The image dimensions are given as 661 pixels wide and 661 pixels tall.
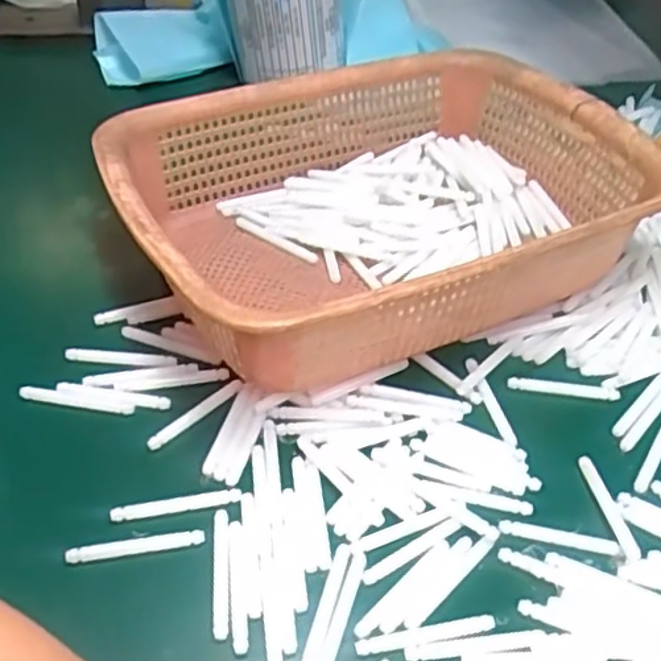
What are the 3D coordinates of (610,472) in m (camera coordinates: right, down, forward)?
(0.135, 0.069, 0.371)

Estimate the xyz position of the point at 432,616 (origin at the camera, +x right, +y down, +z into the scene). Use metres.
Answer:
(0.042, 0.118, 0.317)

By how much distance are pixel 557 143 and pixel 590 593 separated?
283 millimetres

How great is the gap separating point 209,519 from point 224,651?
0.060 m

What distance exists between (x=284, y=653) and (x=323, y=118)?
0.332m

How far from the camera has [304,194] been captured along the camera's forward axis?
19.63 inches

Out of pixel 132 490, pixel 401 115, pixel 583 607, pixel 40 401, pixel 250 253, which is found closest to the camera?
pixel 583 607

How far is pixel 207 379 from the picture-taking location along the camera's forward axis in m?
0.403

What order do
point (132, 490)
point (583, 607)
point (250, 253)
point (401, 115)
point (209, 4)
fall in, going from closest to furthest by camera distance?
1. point (583, 607)
2. point (132, 490)
3. point (250, 253)
4. point (401, 115)
5. point (209, 4)

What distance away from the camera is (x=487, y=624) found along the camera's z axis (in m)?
0.316

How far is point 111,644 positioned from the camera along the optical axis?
30.6 cm

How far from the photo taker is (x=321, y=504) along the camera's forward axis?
354 millimetres

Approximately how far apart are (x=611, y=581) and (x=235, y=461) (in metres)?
0.176

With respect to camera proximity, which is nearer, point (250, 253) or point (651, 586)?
point (651, 586)

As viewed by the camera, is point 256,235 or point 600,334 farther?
point 256,235

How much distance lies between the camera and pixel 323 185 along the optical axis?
1.647 ft

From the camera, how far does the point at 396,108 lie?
1.717 ft

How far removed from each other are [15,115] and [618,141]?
44.2 centimetres

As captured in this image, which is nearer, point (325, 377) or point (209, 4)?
point (325, 377)

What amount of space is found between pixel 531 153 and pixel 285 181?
6.36 inches

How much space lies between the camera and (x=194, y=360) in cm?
41.2

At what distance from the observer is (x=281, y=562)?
0.332 m

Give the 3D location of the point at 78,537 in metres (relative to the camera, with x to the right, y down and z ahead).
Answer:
(-0.110, 0.091, 0.338)
